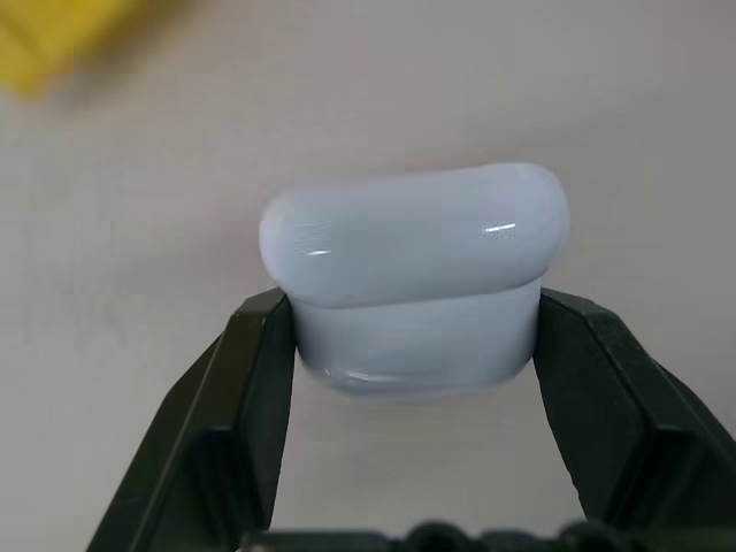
As the crow flies, the small glossy white case @ column 414, row 277 to the spot at pixel column 545, row 332 is 3.2 cm.
In this image, the depth of the small glossy white case @ column 414, row 277 is roughly 7.7 cm.
Between the spot at pixel column 315, row 345 and the spot at pixel column 50, row 332, the one that lies farther from the camera is the spot at pixel column 50, row 332.
